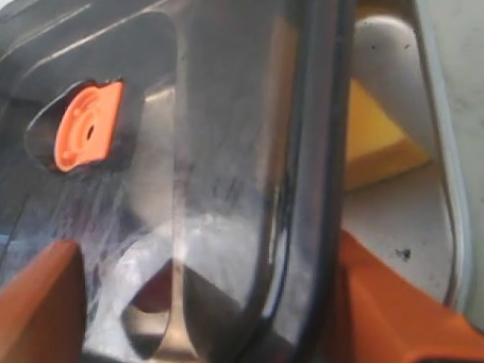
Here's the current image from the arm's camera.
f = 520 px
Q1. pointing line of jaws within 0.02 m of the yellow cheese at <373, 143>
A1. nope

Q2. I need the distance between the fingertips and the box at <441, 167>. A rough figure will do.
A2. From the fingertips, the distance to the box at <441, 167> comes to 0.10 m.

Q3. how far is the dark translucent lid at <178, 92> away from the gripper tips
A rough figure will do.
A3. The gap from the gripper tips to the dark translucent lid at <178, 92> is around 0.06 m.

